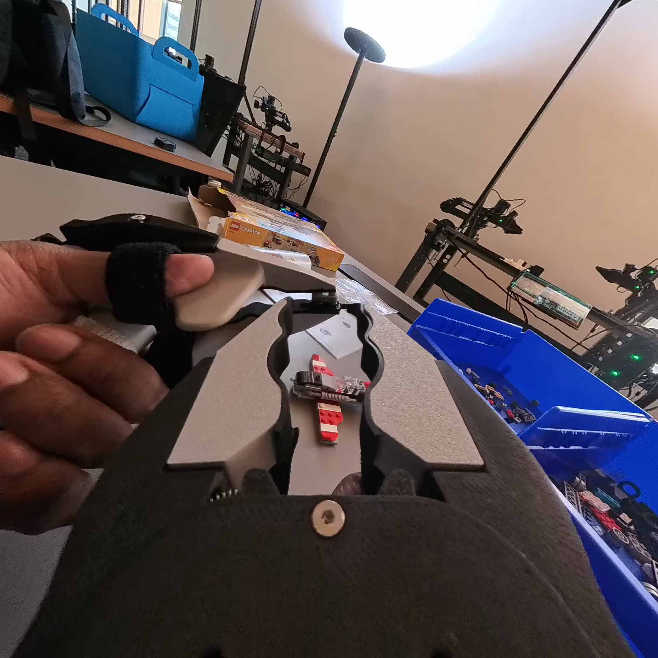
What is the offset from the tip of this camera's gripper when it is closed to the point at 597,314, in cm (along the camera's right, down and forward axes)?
(121.3, -5.3, 109.5)

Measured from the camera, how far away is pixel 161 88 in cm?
109.5

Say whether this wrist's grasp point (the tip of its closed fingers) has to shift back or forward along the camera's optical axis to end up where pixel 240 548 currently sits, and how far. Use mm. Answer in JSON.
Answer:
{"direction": "back", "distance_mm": 107}

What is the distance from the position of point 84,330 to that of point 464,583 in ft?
0.46

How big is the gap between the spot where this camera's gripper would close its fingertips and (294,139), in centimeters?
388.8

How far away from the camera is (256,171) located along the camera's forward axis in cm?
321.0

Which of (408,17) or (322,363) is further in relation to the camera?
(408,17)

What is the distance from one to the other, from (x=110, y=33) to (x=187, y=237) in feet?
5.07

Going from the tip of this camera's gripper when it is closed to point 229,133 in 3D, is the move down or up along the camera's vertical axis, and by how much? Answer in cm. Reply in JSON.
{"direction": "up", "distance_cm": 189.4}

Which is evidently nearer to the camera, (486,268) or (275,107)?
(486,268)

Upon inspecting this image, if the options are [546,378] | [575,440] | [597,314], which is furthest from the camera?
[597,314]

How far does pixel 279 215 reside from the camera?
0.66m

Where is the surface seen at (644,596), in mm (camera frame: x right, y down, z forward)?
(209, 178, 184)

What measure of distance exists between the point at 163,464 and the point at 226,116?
1607 mm

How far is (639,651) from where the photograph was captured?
0.594ft

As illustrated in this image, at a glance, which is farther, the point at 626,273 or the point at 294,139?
the point at 294,139

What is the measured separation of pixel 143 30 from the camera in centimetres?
469.8

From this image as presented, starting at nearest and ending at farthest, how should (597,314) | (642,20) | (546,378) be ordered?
(546,378) < (597,314) < (642,20)

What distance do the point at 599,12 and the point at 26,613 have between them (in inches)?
130.98

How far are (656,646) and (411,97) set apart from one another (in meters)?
3.36

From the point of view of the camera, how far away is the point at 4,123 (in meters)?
0.72

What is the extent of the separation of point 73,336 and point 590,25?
10.557ft

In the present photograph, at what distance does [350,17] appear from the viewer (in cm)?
270.5

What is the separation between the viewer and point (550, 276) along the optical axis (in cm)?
215.5

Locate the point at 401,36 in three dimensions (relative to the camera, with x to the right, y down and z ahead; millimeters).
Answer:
(648, -2630, 2480)

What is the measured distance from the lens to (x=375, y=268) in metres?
3.04

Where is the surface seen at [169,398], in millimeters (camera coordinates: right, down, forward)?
(-45, 20, 78)
